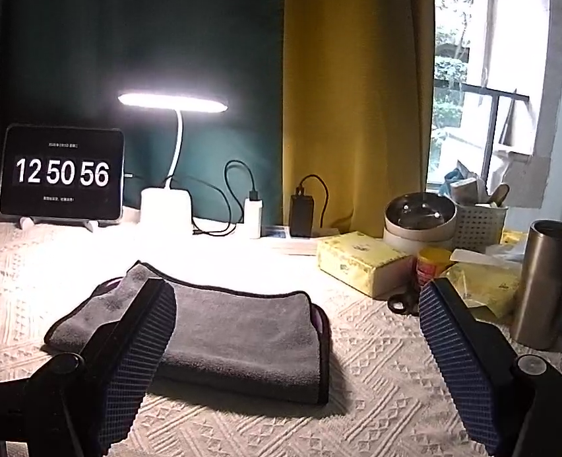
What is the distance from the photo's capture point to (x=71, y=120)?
2.379 ft

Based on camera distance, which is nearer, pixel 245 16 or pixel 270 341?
pixel 270 341

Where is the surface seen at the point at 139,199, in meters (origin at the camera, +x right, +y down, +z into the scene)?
(-0.286, -0.054, 0.788)

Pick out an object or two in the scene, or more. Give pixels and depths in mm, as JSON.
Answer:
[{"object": "yellow tissue pack", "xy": [363, 263], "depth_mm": 575}, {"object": "metal bowl", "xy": [419, 217], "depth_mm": 664}, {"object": "steel cup", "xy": [551, 283], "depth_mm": 404}, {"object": "lit desk lamp", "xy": [167, 210], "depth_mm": 713}, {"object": "clock screen", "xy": [62, 174], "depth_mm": 689}, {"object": "towel", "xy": [231, 336], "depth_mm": 452}]

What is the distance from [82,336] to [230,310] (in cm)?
18.8

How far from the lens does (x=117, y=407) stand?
0.256 feet

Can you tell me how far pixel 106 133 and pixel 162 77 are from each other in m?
0.160

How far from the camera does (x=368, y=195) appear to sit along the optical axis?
0.723 metres

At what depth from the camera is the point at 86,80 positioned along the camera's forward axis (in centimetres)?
69.7

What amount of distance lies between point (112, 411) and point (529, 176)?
101.51 inches

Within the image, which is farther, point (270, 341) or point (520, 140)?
point (520, 140)

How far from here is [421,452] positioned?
30.5 centimetres

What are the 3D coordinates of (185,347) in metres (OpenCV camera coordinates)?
(-0.102, 0.129, 0.417)

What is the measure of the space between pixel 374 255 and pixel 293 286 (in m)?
0.126

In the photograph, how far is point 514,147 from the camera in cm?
222.4

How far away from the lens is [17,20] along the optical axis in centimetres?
63.3

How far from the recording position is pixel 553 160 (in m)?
2.050

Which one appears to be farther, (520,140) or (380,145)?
(520,140)
